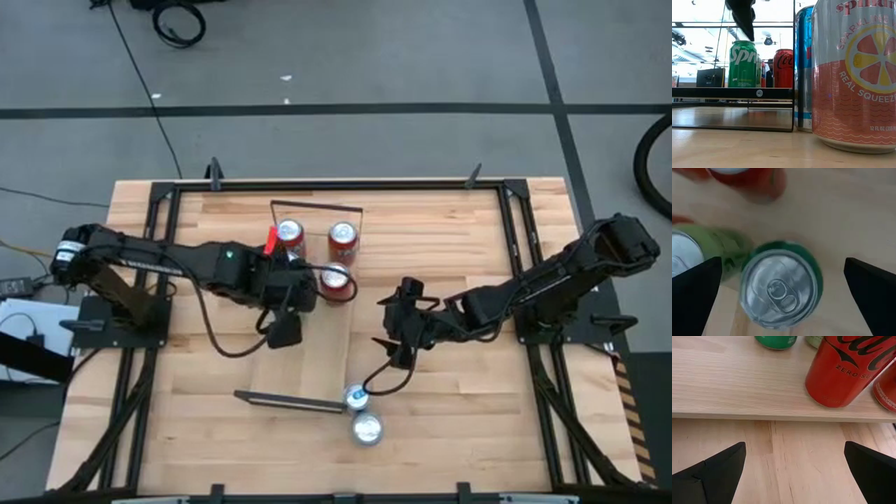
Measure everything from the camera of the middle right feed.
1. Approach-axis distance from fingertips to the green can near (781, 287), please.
The approach depth from the fingertips to the green can near (781, 287) is about 6 mm.
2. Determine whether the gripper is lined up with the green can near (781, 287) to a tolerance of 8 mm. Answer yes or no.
no
